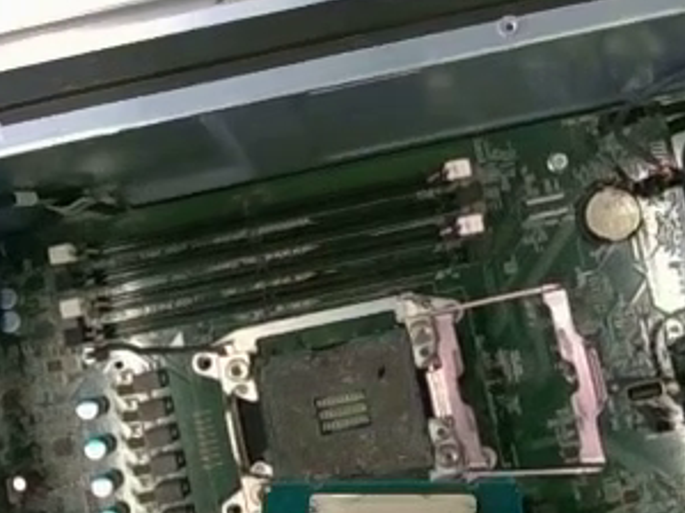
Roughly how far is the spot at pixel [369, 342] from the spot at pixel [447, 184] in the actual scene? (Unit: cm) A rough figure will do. 7 cm
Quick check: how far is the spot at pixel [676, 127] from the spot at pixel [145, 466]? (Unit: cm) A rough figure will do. 24 cm
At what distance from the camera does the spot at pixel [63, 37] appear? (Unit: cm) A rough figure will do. 37 cm
